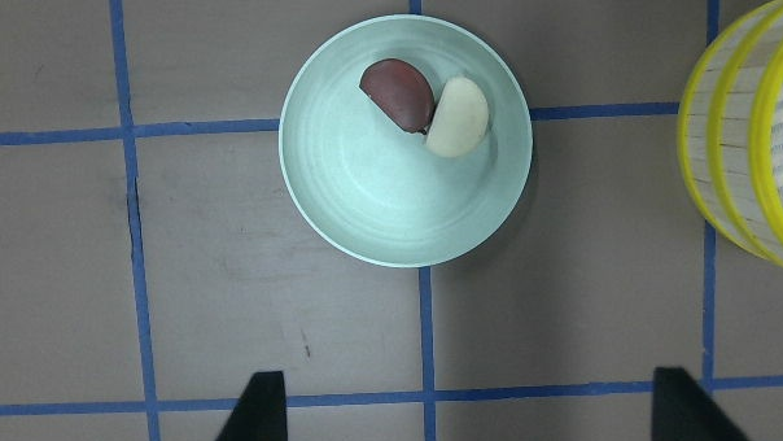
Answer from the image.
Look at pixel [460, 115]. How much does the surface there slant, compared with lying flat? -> 7 degrees
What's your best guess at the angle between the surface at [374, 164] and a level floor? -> 1 degree
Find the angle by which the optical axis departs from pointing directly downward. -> 11 degrees
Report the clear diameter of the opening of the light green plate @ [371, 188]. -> 19 centimeters
